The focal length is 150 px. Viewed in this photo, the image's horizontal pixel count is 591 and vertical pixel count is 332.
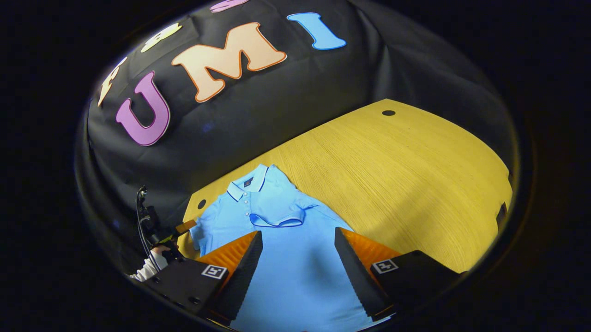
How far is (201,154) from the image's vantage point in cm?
49.9

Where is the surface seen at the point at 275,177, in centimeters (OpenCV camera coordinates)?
(-5.8, 2.5, 41.7)

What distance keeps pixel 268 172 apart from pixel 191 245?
0.39m

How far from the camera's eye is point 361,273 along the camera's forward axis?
65 mm

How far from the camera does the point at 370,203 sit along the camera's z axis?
0.813ft

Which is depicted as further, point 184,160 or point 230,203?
point 184,160

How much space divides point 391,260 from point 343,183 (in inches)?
9.97

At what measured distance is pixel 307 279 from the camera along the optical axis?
18.2 cm

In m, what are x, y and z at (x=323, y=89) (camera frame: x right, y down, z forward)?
(0.108, -0.355, 0.490)

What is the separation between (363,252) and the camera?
9.0cm

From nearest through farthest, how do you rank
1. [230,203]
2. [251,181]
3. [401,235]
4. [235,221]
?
1. [401,235]
2. [235,221]
3. [230,203]
4. [251,181]

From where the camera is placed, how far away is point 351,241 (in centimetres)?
11.0

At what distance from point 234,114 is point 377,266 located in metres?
0.56

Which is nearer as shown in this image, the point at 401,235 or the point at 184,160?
the point at 401,235

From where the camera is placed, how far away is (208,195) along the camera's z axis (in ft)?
1.70

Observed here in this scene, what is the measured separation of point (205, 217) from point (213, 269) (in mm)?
448

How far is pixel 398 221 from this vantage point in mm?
195

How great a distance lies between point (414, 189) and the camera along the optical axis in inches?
8.62

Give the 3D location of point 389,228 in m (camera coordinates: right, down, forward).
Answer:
(0.158, 0.113, 0.193)

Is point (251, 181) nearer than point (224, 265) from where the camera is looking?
No

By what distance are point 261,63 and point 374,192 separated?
552 mm

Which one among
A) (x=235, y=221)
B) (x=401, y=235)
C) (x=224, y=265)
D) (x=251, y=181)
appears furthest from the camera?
(x=251, y=181)

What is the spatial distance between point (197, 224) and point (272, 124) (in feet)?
1.62
